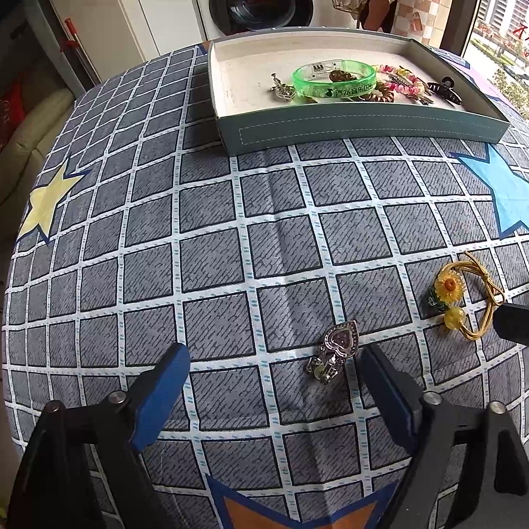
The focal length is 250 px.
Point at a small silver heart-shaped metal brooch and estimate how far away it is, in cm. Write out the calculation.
Location: (335, 351)
Edge pixels: (315, 378), (356, 321)
Span in pixels = √((356 - 315)² + (378 - 321)²) = 70 px
True span ≈ 3.6 cm
Depth = focal length · true span / span in pixels = 250 · 3.6 / 70 = 12.9 cm
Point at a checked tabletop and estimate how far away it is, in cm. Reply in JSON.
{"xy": [207, 261], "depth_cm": 14.2}
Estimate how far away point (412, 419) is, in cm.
6.1
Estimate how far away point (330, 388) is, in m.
0.116
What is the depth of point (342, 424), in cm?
10.8
